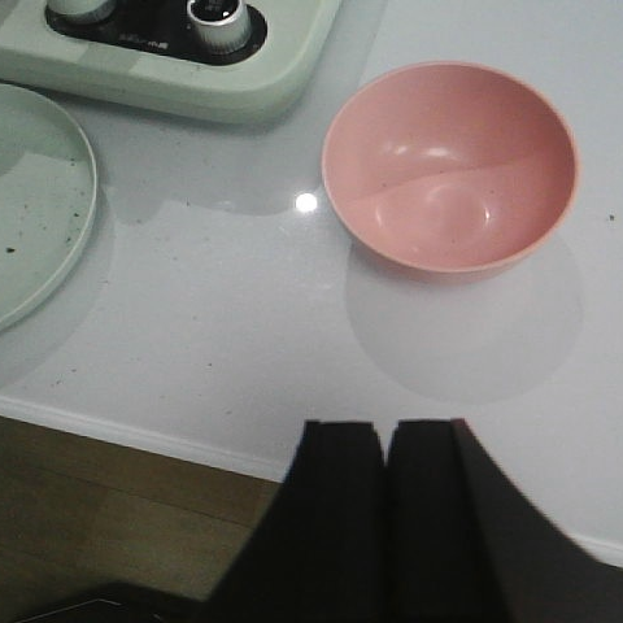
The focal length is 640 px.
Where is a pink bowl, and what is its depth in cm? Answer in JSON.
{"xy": [451, 158], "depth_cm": 38.8}
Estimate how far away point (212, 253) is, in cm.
38.1
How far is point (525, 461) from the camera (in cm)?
33.0
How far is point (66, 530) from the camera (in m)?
1.08
